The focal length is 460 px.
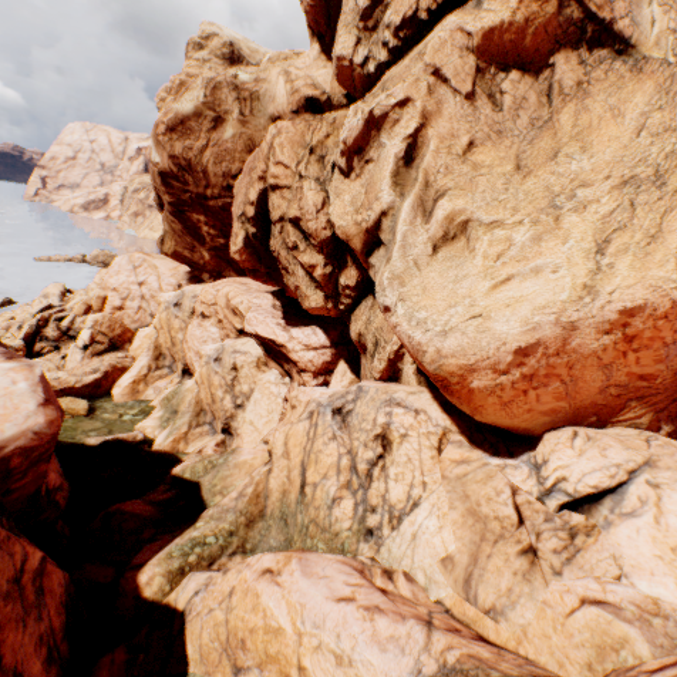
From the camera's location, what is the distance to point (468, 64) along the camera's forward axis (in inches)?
630

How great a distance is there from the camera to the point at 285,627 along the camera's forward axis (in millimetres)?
11386

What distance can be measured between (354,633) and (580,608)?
5297 millimetres

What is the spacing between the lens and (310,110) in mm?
22608

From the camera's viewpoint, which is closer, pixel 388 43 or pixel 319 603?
pixel 319 603

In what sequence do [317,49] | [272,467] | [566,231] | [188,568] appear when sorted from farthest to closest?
[317,49] > [272,467] > [188,568] > [566,231]

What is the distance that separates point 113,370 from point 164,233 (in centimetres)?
1213

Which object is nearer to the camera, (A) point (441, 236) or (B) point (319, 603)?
(B) point (319, 603)

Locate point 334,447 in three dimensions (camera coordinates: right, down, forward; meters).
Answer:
(-0.10, 3.80, 16.12)

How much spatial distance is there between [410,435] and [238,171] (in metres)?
21.9

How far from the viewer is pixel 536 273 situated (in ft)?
43.2

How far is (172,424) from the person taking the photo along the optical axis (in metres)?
31.1

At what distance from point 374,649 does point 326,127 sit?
19.4m

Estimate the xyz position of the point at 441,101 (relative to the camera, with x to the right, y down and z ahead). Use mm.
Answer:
(3699, -8474, 15840)

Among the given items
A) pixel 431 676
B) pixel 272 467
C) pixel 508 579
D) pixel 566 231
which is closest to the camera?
pixel 431 676

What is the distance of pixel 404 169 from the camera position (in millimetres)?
15499

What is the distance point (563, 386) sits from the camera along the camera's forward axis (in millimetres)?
13520

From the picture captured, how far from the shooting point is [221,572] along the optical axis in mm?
14019

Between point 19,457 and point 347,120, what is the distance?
1475 centimetres

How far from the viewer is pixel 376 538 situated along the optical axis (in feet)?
48.4

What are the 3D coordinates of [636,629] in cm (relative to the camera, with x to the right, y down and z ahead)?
(651, 634, 984)

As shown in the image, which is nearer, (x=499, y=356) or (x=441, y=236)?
(x=499, y=356)

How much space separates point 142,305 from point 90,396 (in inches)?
425
